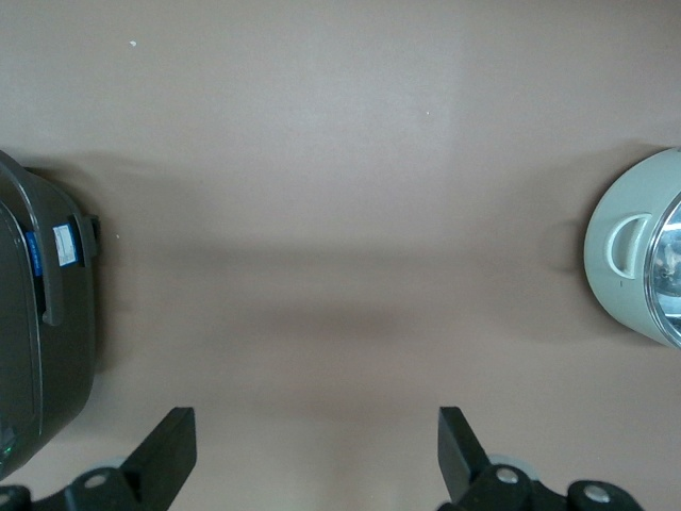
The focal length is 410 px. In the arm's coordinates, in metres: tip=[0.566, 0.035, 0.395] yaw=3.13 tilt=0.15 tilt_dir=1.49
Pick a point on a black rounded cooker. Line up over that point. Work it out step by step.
Black rounded cooker: pixel (42, 318)
Spot straight below the gripper: (338, 235)
Gap right in the image ≈ -0.309 m
Gap up in the image ≈ -0.055 m
Image right, in the arm's axes = (cos(yaw), sin(yaw)) = (cos(3.13), sin(3.13)) = (-1.000, 0.012)
Image up, in the arm's axes = (-sin(yaw), cos(yaw)) = (-0.012, -1.000)
Move = gap right * image right + gap up * image up = -0.309 * (-1.000, 0.012) + (-0.055) * (-0.012, -1.000) = (0.310, 0.051) m
Goal = tip + move = (0.566, 0.035) + (0.310, 0.051) = (0.876, 0.086) m
Length of the move = sqrt(0.310^2 + 0.051^2) = 0.314 m
Already lined up (within 0.02 m)? 0.314 >= 0.02, so no
